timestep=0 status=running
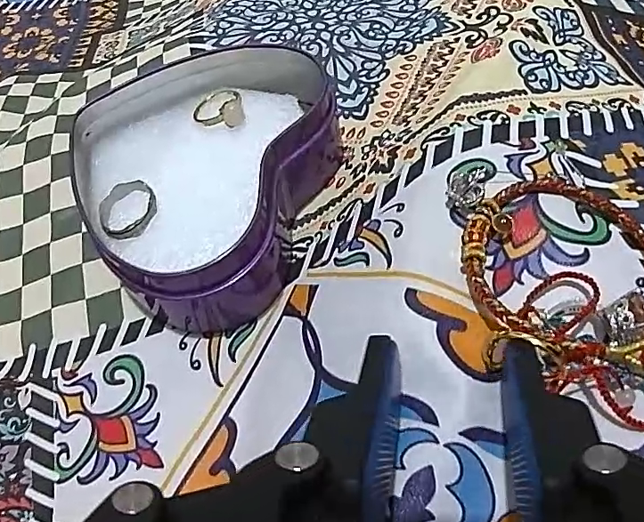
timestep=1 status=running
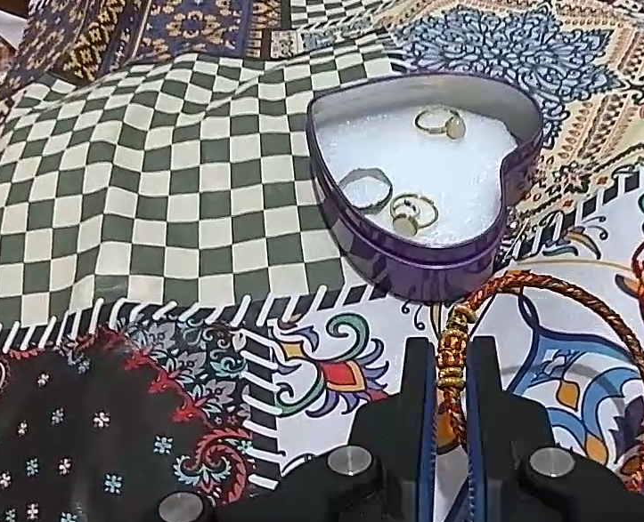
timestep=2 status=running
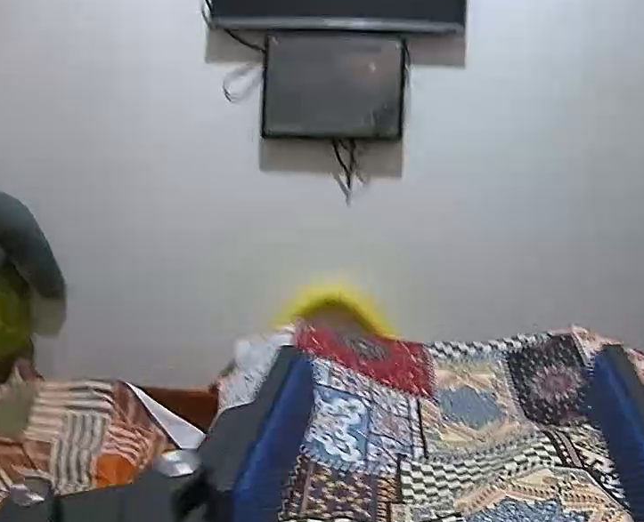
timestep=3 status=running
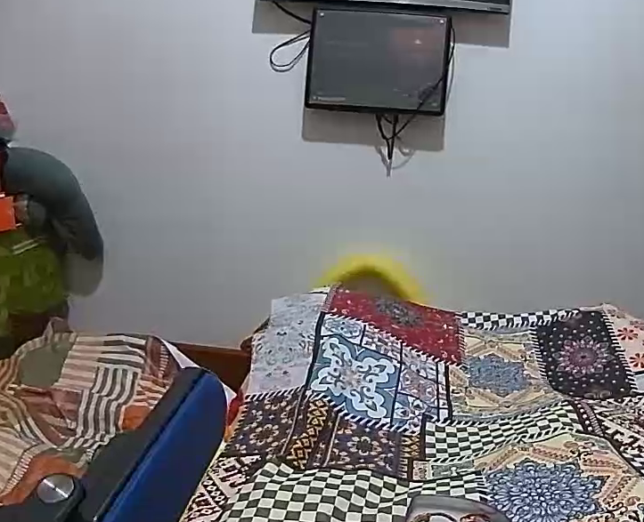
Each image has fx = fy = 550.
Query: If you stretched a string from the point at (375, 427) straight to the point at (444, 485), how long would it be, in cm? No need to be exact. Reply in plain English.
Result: Estimated: 17 cm.
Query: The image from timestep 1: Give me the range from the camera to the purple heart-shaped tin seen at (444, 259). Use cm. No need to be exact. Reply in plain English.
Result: Depth: 19 cm.
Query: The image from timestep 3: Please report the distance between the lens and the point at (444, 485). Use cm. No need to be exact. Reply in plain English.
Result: Approximately 54 cm.
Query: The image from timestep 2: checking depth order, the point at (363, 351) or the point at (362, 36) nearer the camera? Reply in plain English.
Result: The point at (363, 351).
